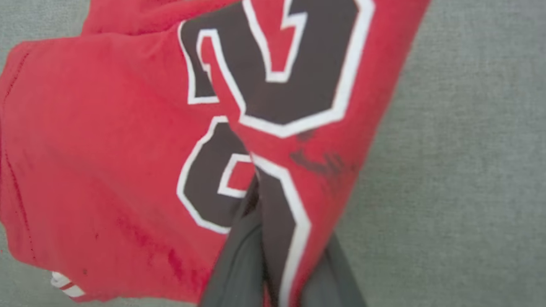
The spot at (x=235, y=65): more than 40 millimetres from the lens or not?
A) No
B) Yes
B
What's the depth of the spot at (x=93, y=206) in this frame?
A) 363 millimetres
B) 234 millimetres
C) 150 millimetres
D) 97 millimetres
C
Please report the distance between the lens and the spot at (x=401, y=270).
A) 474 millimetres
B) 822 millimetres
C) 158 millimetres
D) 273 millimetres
C
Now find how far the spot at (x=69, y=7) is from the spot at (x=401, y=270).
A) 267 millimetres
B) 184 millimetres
A
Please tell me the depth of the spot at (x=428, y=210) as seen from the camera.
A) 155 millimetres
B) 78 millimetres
A
